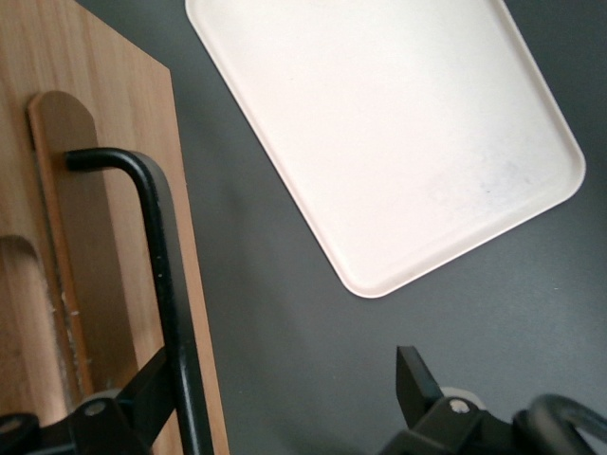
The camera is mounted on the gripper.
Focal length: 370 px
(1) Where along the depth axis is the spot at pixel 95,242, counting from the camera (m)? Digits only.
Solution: 0.147
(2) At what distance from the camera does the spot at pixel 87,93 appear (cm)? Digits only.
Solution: 17.1
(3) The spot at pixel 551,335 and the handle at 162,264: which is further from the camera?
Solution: spot at pixel 551,335
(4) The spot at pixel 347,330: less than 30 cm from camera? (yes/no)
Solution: no
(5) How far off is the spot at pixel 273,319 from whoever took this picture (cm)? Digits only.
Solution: 41.8
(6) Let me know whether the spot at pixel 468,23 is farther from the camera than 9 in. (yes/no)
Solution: yes
